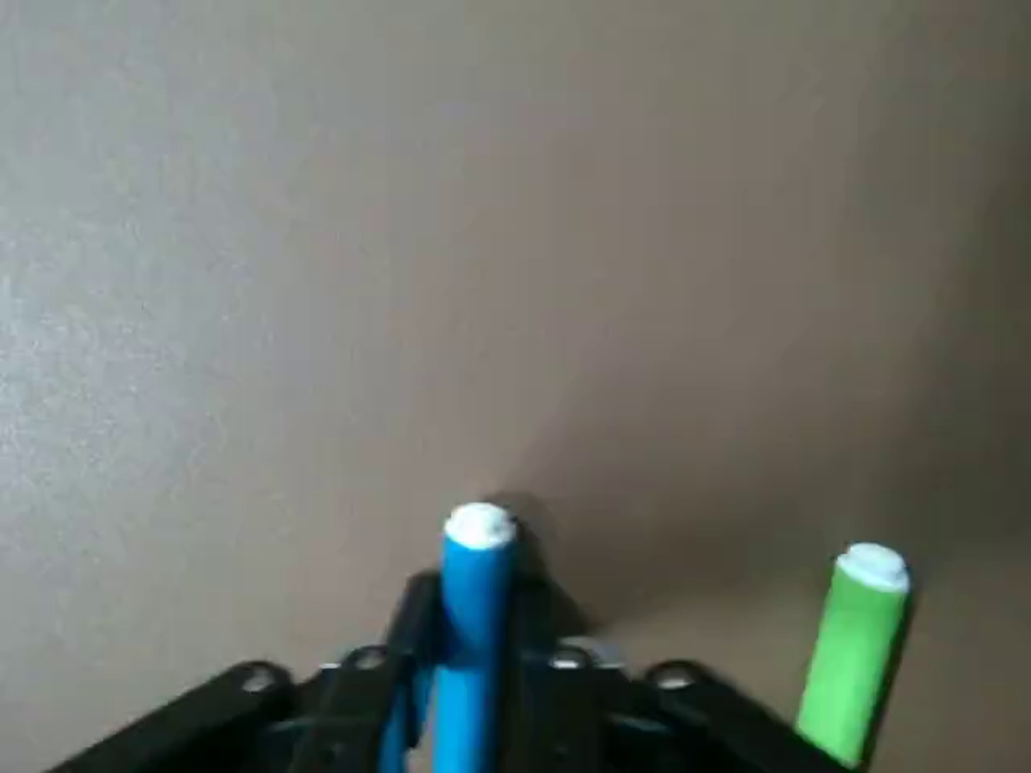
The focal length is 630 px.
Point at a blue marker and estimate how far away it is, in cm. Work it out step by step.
Location: (477, 530)
Edge pixels: (445, 636), (501, 641)
Apparent size = √((501 - 445)² + (641 - 636)²) = 56 px
True size ≈ 1.3 cm
Distance from the camera = focal length × true size / apparent size = 630 × 1.3 / 56 = 14.6 cm
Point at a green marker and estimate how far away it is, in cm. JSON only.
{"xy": [864, 607], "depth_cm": 14.2}
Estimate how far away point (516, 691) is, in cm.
11.2
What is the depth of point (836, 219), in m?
0.131
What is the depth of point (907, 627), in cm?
15.4
